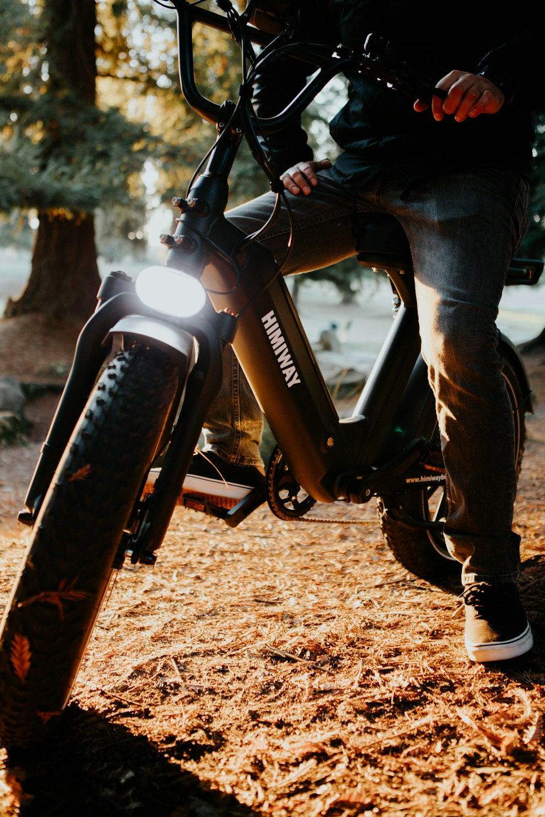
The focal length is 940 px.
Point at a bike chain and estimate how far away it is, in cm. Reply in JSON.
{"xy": [281, 506], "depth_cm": 179.6}
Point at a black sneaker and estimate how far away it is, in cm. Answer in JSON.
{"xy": [220, 480], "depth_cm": 175.3}
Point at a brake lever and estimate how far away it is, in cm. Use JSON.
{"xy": [391, 69], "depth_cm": 149.5}
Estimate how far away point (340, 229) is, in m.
1.854
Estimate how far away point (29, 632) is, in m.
1.320
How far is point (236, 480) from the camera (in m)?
1.776
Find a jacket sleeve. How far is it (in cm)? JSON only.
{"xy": [274, 103], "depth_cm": 183.2}
